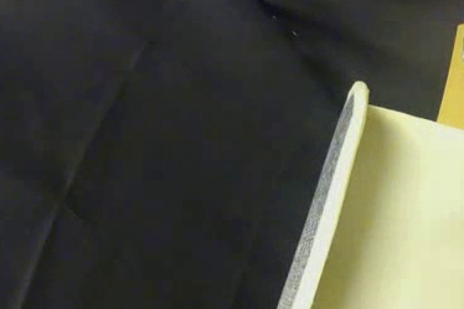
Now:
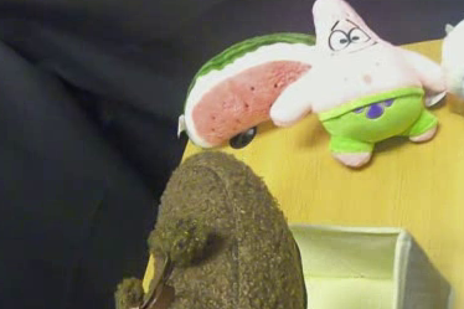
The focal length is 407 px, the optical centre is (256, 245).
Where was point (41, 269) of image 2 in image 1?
[222, 225]
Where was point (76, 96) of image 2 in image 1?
[277, 16]
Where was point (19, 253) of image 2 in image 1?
[195, 201]
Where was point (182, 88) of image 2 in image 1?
[421, 20]
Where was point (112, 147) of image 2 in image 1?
[320, 82]
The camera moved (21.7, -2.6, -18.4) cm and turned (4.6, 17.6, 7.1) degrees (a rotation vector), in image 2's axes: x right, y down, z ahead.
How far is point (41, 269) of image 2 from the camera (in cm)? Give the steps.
In image 1: (222, 225)
Lens distortion: too large to triangulate
Depth ≈ 81.8 cm
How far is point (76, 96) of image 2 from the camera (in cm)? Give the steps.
In image 1: (277, 16)
Lens distortion: too large to triangulate
Depth ≈ 89.7 cm
